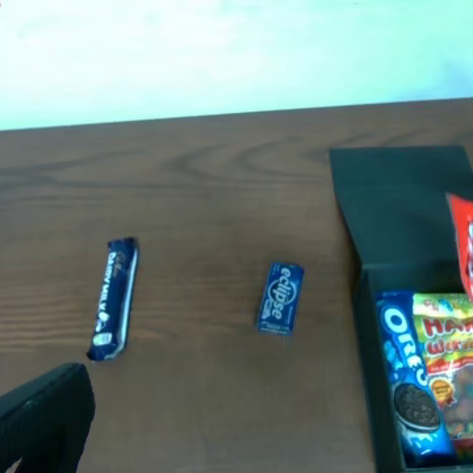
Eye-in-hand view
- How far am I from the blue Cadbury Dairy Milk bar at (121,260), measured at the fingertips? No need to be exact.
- approximately 433 mm
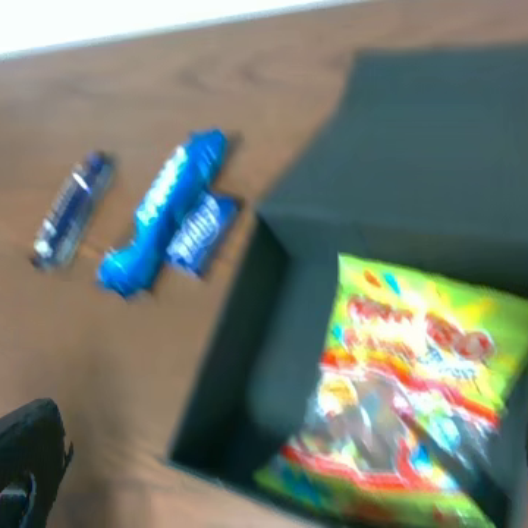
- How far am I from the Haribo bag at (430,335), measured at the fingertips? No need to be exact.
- approximately 243 mm
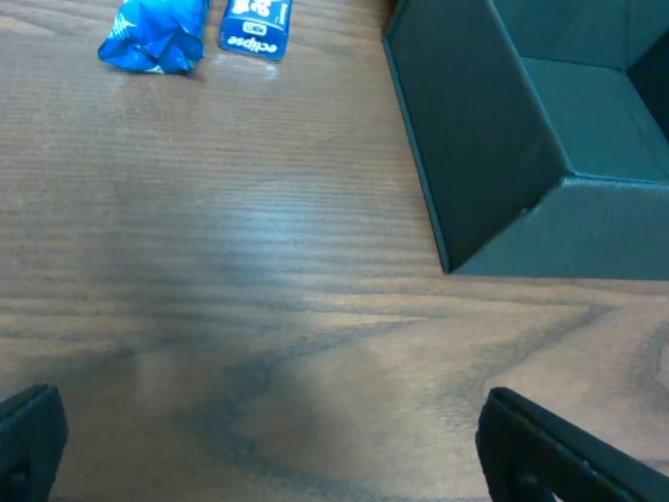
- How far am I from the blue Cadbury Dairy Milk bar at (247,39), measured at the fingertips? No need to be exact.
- approximately 234 mm
